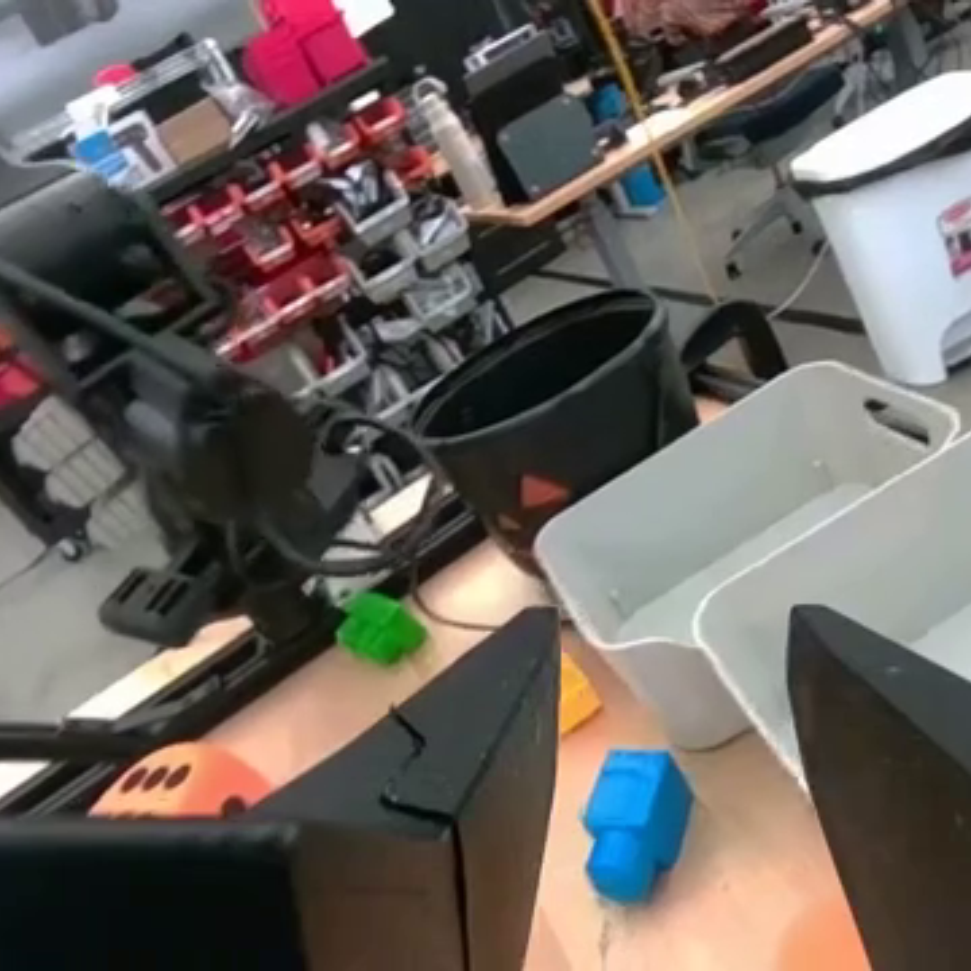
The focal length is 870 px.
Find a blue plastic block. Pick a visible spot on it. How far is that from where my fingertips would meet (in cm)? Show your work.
Where the fingertips would meet: pixel (670, 639), depth ≈ 10.9 cm
Blue plastic block: pixel (640, 799), depth ≈ 36.2 cm
Ahead = object depth − fingertip depth = 36.2 − 10.9 = 25.3 cm
Right of the fingertips ≈ 1.2 cm
Down from the fingertips ≈ 11.0 cm
Distance = √(ahead² + right² + down²) = √(25.3² + 1.2² + 11.0²) = 27.6 cm
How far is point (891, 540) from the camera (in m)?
0.382
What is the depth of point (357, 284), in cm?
215.5
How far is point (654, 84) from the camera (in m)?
2.761
